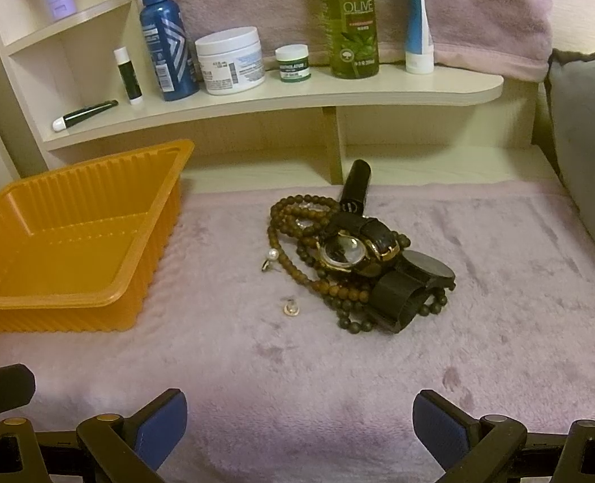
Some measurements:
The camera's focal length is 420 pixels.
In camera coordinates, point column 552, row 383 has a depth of 22.3 cm.
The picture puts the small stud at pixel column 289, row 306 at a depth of 30.4 cm.
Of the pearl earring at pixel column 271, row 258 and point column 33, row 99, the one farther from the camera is point column 33, row 99.
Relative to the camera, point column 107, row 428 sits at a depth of 7.8 cm.
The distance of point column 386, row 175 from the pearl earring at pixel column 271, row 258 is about 16.7 cm.
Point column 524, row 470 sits 7.2 cm from the camera.
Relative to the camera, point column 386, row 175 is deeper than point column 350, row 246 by 12.2 cm.
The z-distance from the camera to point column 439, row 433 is 10.2 cm.
